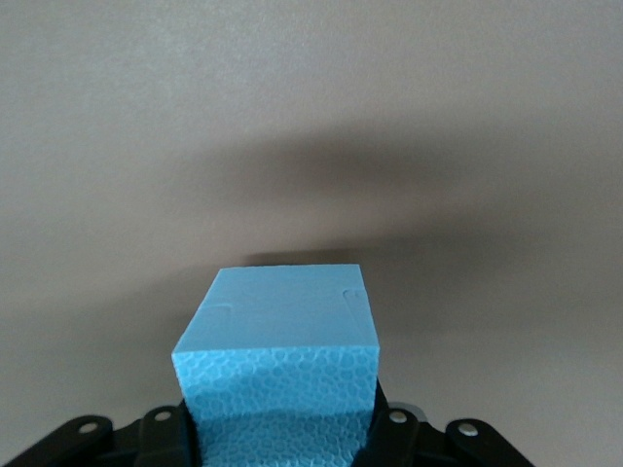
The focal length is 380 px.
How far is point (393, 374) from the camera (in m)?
0.22
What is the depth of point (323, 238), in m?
0.19
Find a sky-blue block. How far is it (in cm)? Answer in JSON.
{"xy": [275, 355], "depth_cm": 10.4}
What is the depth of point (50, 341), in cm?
20.4
